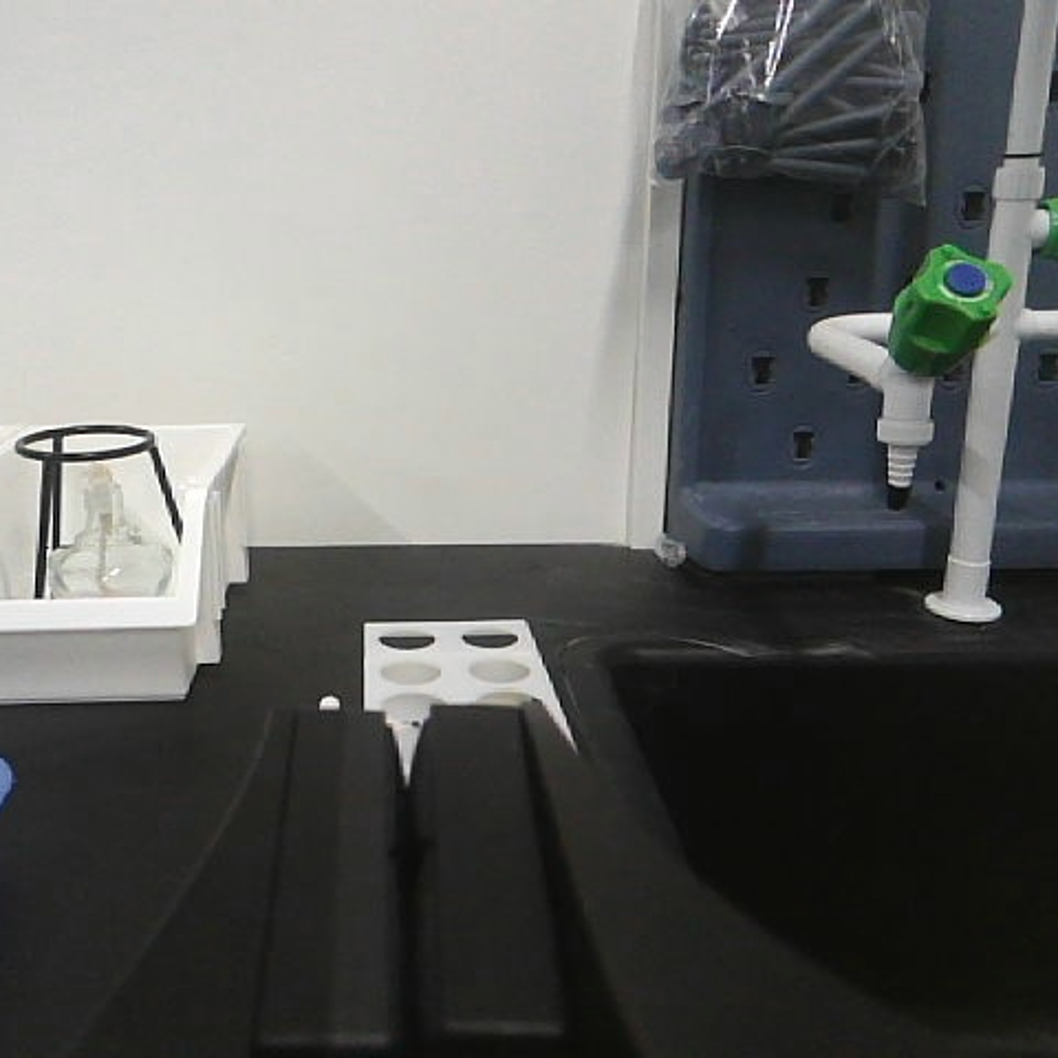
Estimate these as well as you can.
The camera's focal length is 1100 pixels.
Should the green knob at (946, 309) go down or up in the frame in order to reach the small white plastic rack at (422, 666)? -> Down.
If you use the small white plastic rack at (422, 666) as a reference, is the black sink basin at (902, 816) on the left or the right in the photo? -> Right.
left or right: which way does the green knob at (946, 309) go to reach the small white plastic rack at (422, 666)? -> Left.
Is the green knob at (946, 309) narrow enough to grasp if the fingers open to 94 mm? -> Yes.
